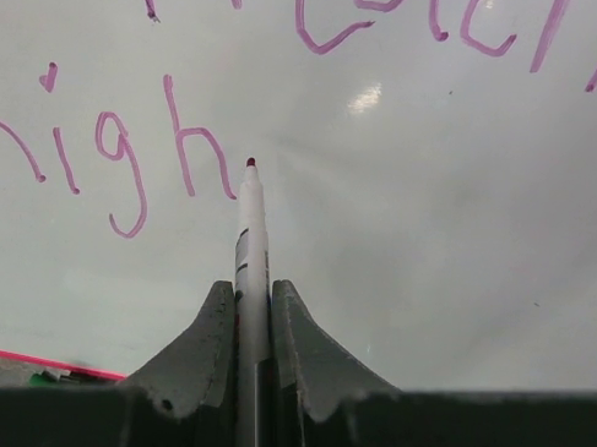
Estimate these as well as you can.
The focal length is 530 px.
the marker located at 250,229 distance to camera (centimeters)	16.0
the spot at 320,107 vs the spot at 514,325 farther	spot at 514,325
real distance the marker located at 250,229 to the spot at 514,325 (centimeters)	15.0
